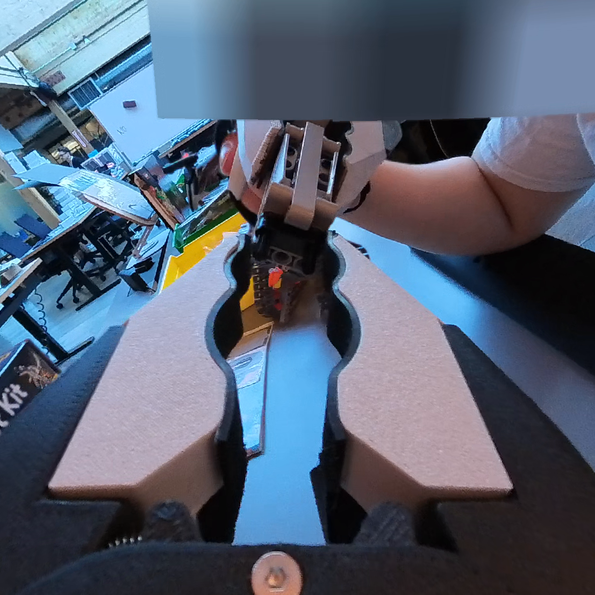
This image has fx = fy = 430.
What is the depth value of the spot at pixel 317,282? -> 66.3 cm
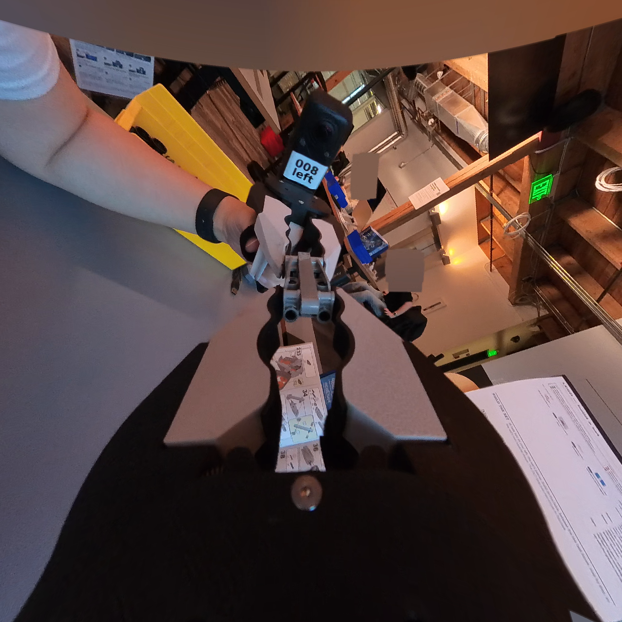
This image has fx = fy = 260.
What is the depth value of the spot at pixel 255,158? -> 345.7 cm
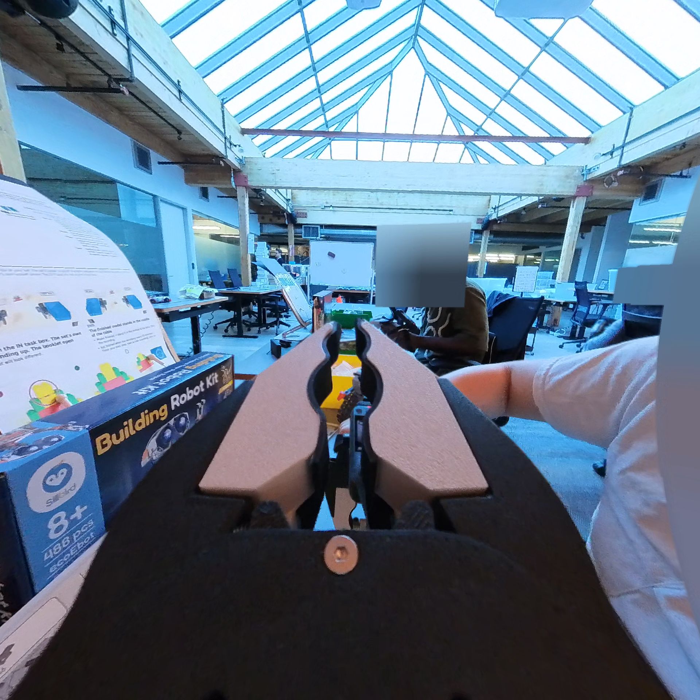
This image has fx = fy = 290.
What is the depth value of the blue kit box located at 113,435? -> 28.6 cm
